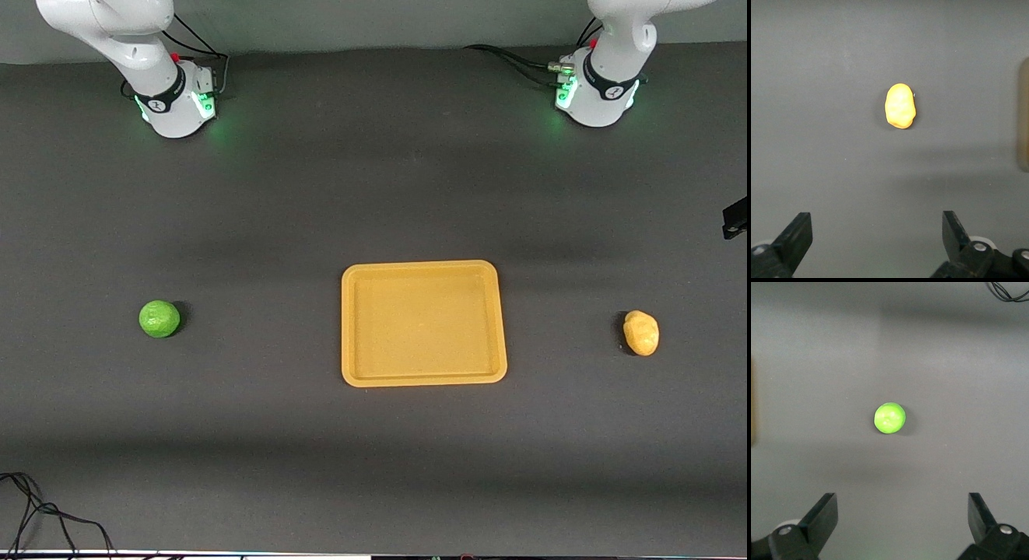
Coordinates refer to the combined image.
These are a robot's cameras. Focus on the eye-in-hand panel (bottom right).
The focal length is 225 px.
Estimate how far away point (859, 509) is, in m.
0.646
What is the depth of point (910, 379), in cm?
58.5
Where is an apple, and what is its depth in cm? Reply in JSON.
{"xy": [890, 417], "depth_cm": 53.2}
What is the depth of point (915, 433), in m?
0.606
